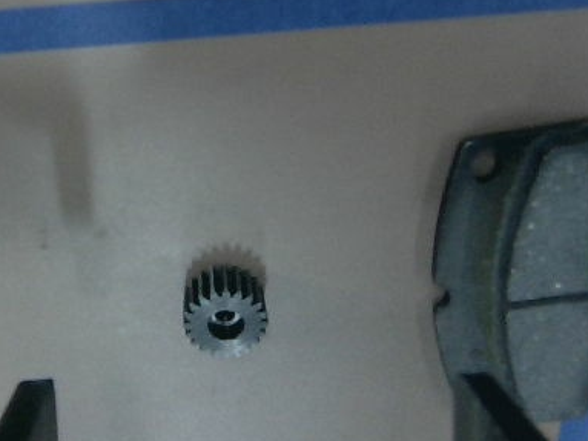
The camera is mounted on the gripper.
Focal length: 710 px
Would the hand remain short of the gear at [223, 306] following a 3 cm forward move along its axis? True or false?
False.
